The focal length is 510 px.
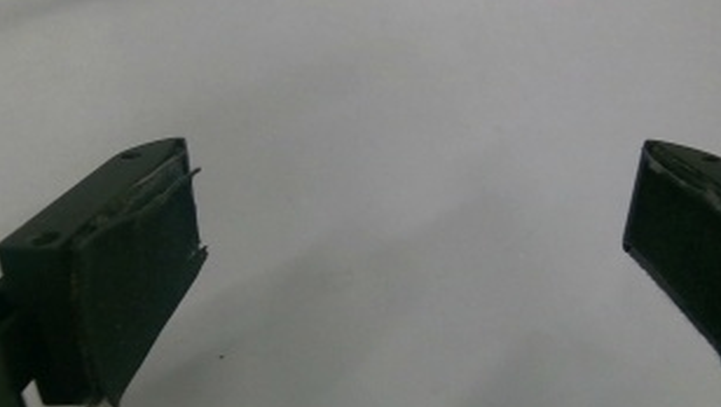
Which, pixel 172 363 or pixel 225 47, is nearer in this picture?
pixel 172 363

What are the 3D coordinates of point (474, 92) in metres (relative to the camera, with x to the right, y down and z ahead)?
(0.039, -0.038, 0.169)

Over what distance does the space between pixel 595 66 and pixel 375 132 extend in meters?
0.091

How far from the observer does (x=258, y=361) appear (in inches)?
4.84

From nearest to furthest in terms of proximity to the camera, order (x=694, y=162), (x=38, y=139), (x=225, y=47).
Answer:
1. (x=694, y=162)
2. (x=38, y=139)
3. (x=225, y=47)

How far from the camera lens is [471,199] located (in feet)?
0.492

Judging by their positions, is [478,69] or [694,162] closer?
[694,162]

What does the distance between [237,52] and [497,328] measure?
11.7cm

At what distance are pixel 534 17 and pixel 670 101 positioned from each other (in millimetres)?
59

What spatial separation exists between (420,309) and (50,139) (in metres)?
0.113

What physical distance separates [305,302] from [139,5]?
118mm

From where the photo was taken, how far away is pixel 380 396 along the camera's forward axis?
0.402ft

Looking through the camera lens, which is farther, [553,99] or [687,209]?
[553,99]

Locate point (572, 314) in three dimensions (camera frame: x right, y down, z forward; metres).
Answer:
(0.058, 0.030, 0.137)

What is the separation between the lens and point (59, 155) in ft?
0.466

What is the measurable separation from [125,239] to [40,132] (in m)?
0.100

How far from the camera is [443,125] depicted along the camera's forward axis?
162mm

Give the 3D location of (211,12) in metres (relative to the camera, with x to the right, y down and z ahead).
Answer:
(-0.051, -0.066, 0.173)

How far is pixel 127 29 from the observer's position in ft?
0.542

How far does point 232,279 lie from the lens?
0.131 meters

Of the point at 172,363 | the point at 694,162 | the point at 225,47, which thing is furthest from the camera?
the point at 225,47

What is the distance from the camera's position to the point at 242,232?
5.40 inches

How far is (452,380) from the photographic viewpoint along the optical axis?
0.413 feet
